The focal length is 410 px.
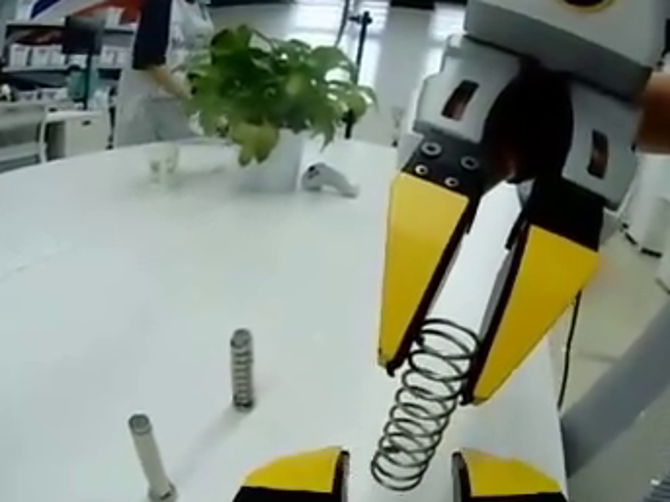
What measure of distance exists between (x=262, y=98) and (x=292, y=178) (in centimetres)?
18.5

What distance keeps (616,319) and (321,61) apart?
2.437 m

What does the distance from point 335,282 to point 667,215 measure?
4460 millimetres

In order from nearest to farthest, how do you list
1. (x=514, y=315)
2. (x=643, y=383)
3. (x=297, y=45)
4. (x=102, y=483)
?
(x=514, y=315) < (x=102, y=483) < (x=643, y=383) < (x=297, y=45)

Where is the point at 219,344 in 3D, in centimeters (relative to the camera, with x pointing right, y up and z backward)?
(-9.7, -7.6, -32.7)

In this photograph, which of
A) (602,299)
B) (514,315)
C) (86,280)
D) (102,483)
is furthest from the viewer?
(602,299)

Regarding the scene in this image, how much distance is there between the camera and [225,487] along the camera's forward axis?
198 millimetres

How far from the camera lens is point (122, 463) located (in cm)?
19.8

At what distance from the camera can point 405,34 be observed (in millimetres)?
4826

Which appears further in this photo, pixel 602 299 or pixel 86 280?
pixel 602 299

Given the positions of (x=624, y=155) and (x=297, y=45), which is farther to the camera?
(x=297, y=45)

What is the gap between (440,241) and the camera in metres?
0.131

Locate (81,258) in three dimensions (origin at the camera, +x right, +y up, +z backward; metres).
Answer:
(-0.315, -0.007, -0.440)

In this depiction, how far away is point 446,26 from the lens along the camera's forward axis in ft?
15.353

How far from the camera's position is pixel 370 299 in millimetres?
433

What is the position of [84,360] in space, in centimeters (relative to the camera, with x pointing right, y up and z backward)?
(-20.2, -8.2, -27.8)

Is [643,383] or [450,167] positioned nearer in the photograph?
[450,167]

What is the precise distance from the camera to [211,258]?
0.489 meters

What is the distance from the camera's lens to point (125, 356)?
0.293 metres

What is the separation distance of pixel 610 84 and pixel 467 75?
0.058m

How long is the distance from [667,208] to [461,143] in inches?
181.85

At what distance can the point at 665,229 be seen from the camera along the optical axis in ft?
10.939

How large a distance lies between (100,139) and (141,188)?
2894 millimetres
